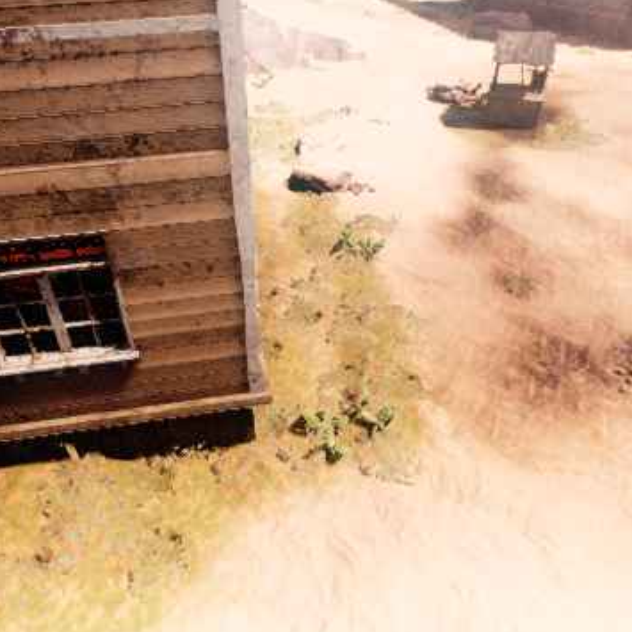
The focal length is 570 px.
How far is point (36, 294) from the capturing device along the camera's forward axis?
754 centimetres

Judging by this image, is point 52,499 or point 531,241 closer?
point 52,499

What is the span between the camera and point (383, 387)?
823cm

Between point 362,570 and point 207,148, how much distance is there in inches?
179

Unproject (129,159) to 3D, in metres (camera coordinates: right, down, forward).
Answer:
(-1.62, -1.34, 4.74)

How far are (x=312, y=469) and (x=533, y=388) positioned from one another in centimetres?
348

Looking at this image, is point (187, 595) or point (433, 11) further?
point (433, 11)

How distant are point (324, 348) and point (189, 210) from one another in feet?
14.0

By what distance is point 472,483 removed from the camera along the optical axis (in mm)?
7052

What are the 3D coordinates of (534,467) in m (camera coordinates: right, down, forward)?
(2.66, 1.85, 7.27)

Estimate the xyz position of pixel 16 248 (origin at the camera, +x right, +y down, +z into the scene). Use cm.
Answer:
(-284, -64, 518)

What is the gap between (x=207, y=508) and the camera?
6655 mm

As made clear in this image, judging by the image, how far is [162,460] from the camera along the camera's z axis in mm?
7160

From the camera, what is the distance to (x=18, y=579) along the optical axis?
5.63 m

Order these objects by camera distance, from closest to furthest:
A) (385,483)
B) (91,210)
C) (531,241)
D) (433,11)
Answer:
1. (91,210)
2. (385,483)
3. (531,241)
4. (433,11)

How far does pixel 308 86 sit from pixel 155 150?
1665 centimetres

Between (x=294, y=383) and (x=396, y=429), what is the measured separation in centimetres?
160

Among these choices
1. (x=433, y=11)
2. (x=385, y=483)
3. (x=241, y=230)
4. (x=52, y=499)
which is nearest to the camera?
(x=241, y=230)

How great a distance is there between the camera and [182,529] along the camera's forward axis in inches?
253

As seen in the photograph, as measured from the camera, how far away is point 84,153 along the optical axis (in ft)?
15.2

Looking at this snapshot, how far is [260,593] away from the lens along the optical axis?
19.3 feet

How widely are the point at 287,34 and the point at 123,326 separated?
19006mm

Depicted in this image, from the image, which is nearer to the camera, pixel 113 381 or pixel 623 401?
pixel 113 381
